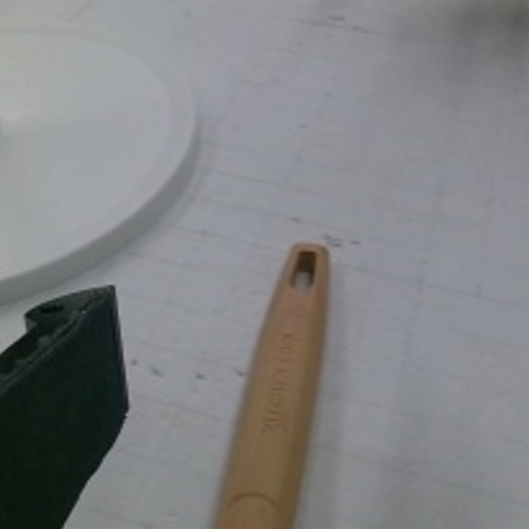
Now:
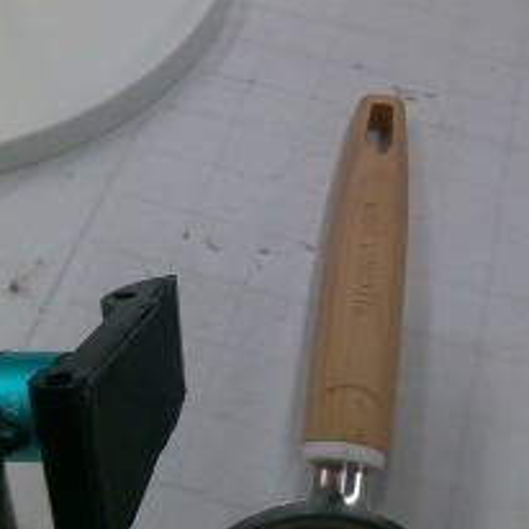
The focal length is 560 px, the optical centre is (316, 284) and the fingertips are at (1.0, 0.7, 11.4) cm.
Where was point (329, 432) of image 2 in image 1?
out of view
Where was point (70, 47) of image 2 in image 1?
[56, 205]
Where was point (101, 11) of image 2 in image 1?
[85, 176]
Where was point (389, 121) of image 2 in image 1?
[313, 265]
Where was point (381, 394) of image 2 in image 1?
[280, 501]
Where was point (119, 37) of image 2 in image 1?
[97, 197]
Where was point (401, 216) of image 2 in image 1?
[316, 345]
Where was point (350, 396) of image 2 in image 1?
[253, 503]
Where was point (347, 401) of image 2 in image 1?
[250, 508]
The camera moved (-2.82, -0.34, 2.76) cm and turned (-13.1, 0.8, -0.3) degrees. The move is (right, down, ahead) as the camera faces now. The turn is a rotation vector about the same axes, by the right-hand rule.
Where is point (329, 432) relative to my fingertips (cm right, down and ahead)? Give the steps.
In image 1: out of view, so can't triangulate
Depth ≈ 13.4 cm
Right of the camera = (x - centre x) · depth / focal length = (329 - 316) · 13.4 / 560 = 0.3 cm
Down from the camera = (y - centre y) · depth / focal length = (432 - 284) · 13.4 / 560 = 3.5 cm
Offset = (right, down, depth) - fingertips = (0.3, 3.5, 13.4) - (1.0, 0.7, 11.4) = (-0.7, 2.8, 2.0) cm
Between the fingers? no
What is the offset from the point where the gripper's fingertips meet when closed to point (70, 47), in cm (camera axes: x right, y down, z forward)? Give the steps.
In image 1: (56, 205)
Lens distortion: small
With the camera's turn undone = (56, 205) rotated by (13.1, -0.8, 0.3) degrees = (31, 65)
Disparity in x = 31 - 70 = -39 px
Pixels from centre = 31 - 316 = -285 px
Depth = (focal length · move right - pixels from centre · move ahead) / disparity = (560 · (-2.82) - (-285) · 2.76) / (-39) = (-1579.2 - (-786.6)) / (-39) = -792.6 / (-39) = 20.3 cm
Right of the camera = (x - centre x) · depth / focal length = (70 - 316) · 20.3 / 560 = -8.9 cm
Down from the camera = (y - centre y) · depth / focal length = (47 - 284) · 20.3 / 560 = -8.6 cm
Offset = (right, down, depth) - fingertips = (-8.9, -8.6, 20.3) - (1.0, 0.7, 11.4) = (-9.9, -9.3, 8.9) cm
Between the fingers? no
